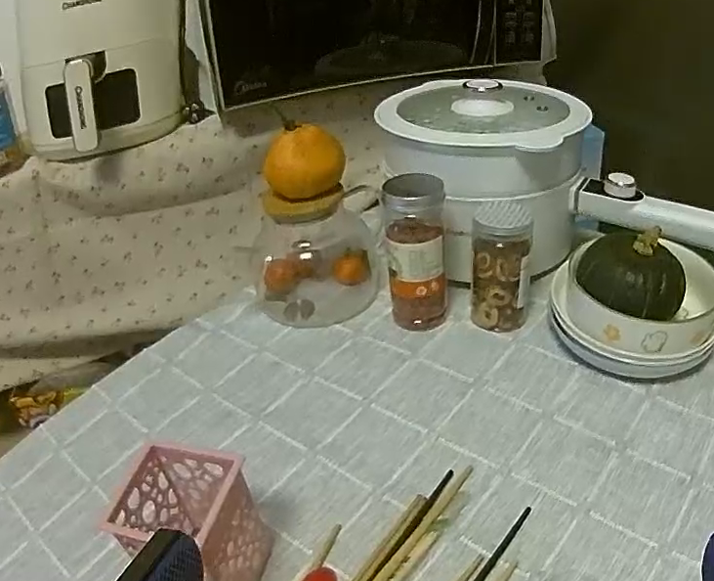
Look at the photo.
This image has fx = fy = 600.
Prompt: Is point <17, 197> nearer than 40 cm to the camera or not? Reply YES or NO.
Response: NO.

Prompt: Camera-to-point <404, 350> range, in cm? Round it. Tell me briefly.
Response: Along the camera's viewing axis, point <404, 350> is 58 cm out.

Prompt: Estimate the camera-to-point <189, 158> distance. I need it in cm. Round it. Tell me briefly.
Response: Point <189, 158> lies at roughly 78 cm from the camera.

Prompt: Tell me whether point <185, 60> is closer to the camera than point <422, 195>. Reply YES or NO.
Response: NO.

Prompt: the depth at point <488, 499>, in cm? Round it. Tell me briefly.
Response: Point <488, 499> has a depth from the camera of 43 cm.

